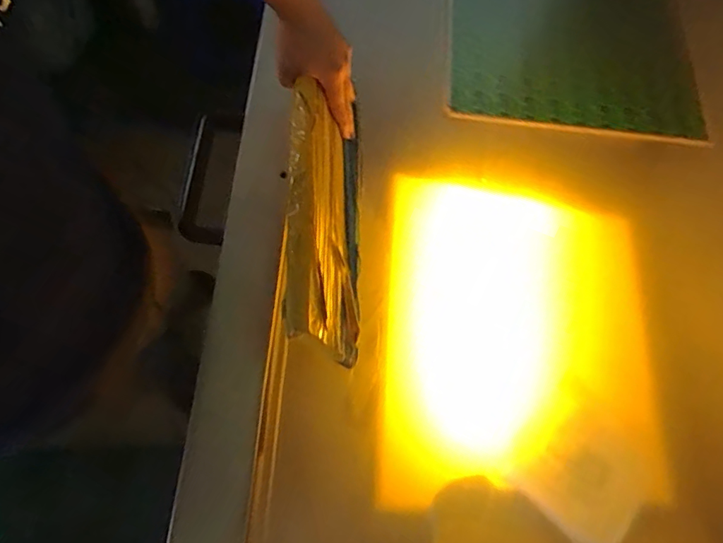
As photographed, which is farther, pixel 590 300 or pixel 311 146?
pixel 590 300

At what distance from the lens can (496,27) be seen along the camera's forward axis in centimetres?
81.6

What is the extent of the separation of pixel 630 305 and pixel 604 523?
388 mm

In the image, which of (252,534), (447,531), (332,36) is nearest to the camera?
(252,534)

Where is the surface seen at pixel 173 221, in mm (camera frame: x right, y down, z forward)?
(-271, -72, 702)

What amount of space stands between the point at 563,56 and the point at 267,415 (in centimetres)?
71.3

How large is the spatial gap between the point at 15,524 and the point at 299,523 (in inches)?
49.76

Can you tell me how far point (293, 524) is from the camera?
61.2 cm

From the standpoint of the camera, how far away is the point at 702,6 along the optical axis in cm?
85.7

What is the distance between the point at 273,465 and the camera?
0.525 meters

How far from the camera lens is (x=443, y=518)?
0.765 metres

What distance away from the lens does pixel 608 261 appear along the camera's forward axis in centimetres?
92.1

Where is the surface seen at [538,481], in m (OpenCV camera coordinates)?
(0.264, 0.314, 0.727)

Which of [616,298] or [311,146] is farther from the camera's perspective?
[616,298]

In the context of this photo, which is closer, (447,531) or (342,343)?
(342,343)

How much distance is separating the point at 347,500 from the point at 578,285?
1.875 ft

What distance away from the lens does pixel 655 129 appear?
732mm

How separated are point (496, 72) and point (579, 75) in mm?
136

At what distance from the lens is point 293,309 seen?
47.3 centimetres

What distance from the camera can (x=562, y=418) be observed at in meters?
0.781

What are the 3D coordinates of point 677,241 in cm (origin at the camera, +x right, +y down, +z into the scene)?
(55.7, -5.3, 85.9)

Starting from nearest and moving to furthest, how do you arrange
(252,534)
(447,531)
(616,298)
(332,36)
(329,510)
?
(252,534)
(332,36)
(329,510)
(447,531)
(616,298)

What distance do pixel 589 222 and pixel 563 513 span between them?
52.6 cm
